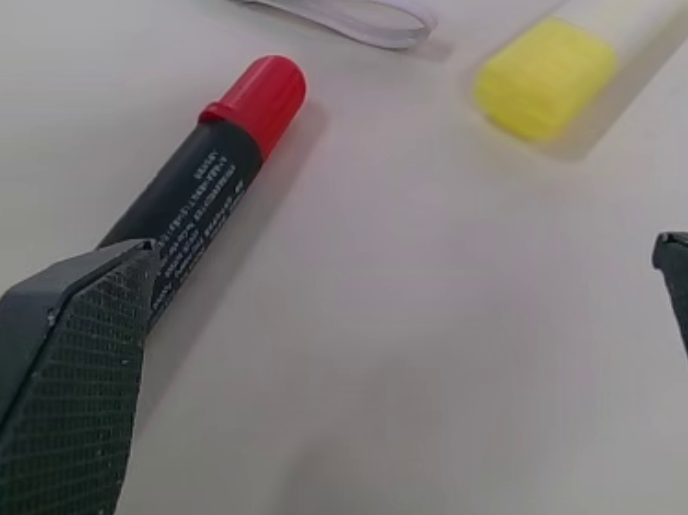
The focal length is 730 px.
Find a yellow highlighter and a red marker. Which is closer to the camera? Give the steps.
Yellow highlighter: pixel (547, 74), depth ≈ 18.6 cm
Red marker: pixel (195, 192), depth ≈ 14.9 cm
Comparison: 14.9 < 18.6
Closer to the camera: red marker
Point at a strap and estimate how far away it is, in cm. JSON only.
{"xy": [319, 0], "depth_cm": 22.0}
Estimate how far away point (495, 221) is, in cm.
17.5
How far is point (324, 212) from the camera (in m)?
0.172
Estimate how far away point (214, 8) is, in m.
0.218
